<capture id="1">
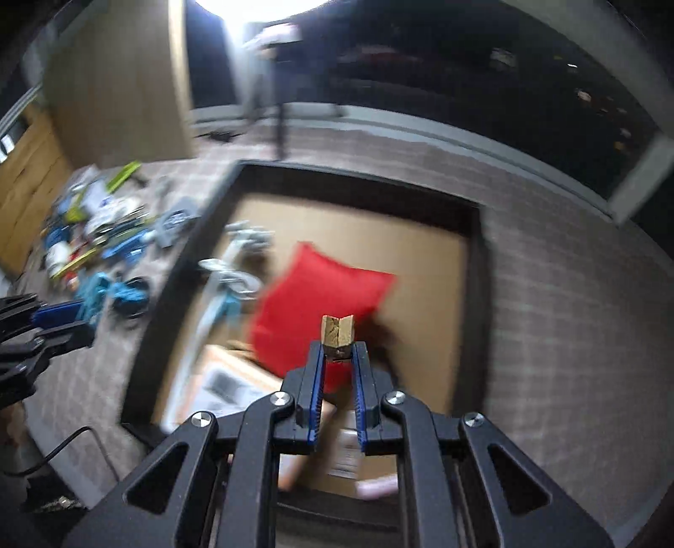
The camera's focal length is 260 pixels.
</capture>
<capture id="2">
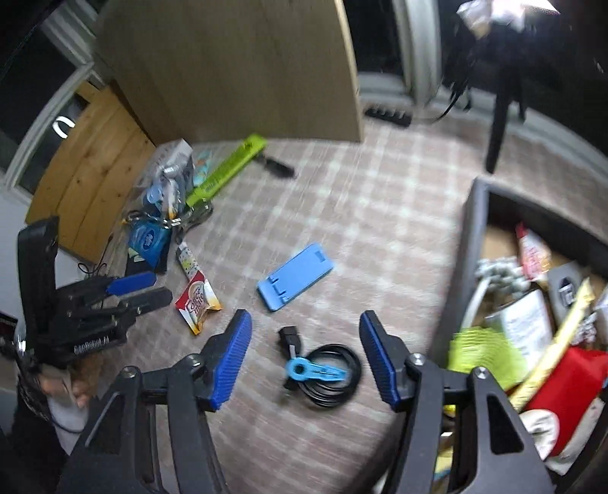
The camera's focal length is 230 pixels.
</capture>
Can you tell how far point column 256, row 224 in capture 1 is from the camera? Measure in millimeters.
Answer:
Approximately 299 mm.
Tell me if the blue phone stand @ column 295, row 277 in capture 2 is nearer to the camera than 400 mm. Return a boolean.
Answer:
true
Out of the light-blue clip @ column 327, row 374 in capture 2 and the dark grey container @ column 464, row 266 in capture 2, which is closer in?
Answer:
The dark grey container is closer to the camera.
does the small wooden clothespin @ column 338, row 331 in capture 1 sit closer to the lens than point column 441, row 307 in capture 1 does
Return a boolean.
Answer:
true
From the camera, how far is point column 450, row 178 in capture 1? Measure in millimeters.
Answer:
Somewhere near 350 mm.
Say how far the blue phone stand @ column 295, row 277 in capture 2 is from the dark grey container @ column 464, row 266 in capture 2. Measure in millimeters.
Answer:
Around 159 mm.
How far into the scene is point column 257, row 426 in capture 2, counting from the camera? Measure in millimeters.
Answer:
Close to 186 mm.
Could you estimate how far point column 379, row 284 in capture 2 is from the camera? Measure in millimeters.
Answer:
It's 211 mm away.
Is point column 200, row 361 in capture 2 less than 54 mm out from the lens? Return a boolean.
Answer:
false
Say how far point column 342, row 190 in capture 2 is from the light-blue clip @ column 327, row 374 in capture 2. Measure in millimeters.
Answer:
Just about 196 mm.
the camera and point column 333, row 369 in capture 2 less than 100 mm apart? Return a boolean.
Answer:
false
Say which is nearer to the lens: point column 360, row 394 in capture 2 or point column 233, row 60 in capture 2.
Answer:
The closer one is point column 360, row 394 in capture 2.
